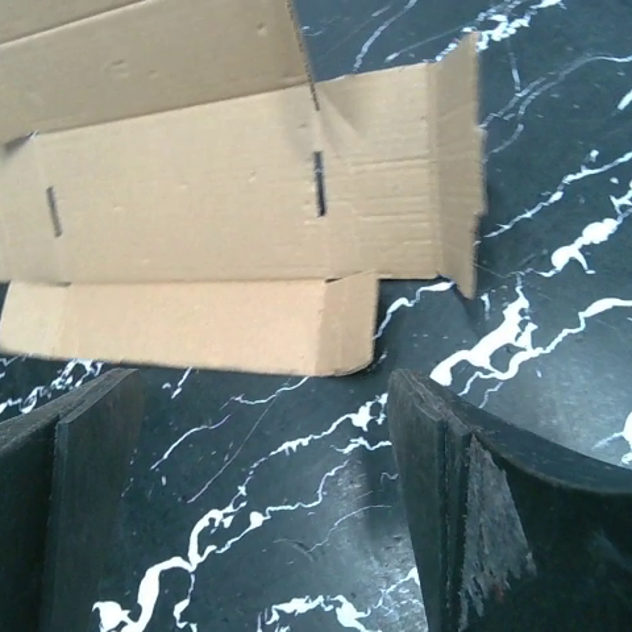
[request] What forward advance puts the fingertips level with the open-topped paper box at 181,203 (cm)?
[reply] 14.0
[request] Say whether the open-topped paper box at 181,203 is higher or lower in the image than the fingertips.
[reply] higher
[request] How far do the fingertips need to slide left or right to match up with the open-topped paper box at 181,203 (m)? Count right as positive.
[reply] -0.047
